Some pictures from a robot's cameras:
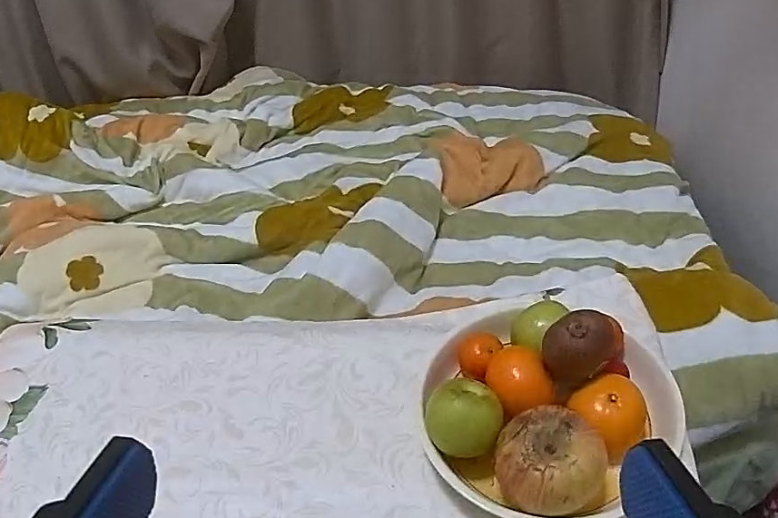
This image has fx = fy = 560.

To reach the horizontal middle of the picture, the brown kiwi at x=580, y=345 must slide left.
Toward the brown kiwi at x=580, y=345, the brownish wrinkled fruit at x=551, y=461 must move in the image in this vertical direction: up.
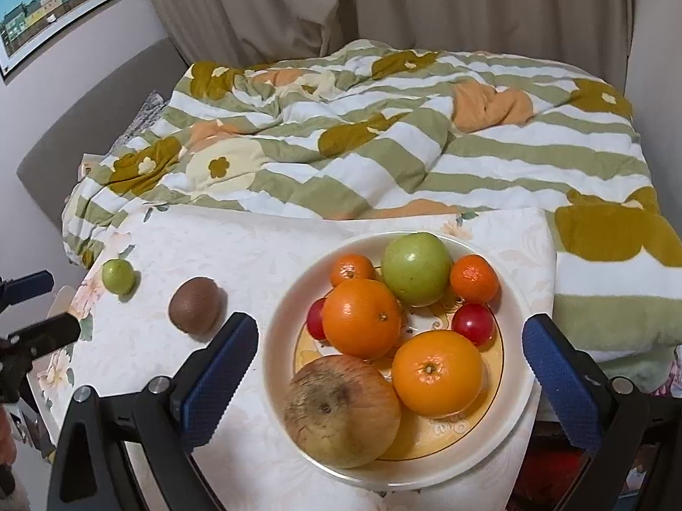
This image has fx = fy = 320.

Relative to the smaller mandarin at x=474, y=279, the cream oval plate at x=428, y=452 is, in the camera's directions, 3 centimetres left, 12 centimetres down and 4 centimetres back.
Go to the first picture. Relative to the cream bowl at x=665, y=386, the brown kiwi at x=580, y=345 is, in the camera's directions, 8 centimetres left, 4 centimetres up and 3 centimetres back.
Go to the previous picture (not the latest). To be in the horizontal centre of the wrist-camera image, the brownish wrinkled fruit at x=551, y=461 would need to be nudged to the left.
